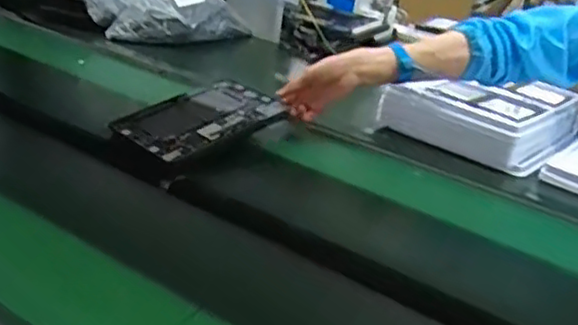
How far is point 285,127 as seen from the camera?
3.528 feet

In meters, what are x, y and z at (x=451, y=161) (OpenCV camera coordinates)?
(0.272, -0.001, 1.147)

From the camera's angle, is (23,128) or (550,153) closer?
(550,153)

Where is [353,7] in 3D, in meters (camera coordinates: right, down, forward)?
(0.163, -0.396, 1.739)

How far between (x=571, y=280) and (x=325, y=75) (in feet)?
1.92

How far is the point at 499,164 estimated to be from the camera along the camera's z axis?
3.517ft

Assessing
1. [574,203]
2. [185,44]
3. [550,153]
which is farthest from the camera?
[185,44]

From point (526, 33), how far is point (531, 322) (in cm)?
53.2

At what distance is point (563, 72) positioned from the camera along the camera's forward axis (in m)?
1.09

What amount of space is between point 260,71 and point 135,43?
385 millimetres

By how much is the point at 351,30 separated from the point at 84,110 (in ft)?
2.10

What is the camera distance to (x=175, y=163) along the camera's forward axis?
935mm

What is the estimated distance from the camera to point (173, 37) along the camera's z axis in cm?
140.2

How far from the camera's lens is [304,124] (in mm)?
1100

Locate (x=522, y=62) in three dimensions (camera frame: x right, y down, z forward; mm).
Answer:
(363, -155, 1079)

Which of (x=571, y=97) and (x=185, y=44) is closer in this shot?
(x=571, y=97)

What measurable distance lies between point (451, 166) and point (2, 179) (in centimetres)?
107.6

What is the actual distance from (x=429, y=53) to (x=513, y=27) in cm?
13.1

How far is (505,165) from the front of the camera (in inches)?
41.87

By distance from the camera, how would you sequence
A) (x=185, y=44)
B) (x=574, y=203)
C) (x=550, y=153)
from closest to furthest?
(x=574, y=203) < (x=550, y=153) < (x=185, y=44)

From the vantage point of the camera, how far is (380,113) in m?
1.19

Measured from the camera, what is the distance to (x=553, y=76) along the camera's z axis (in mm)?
1097
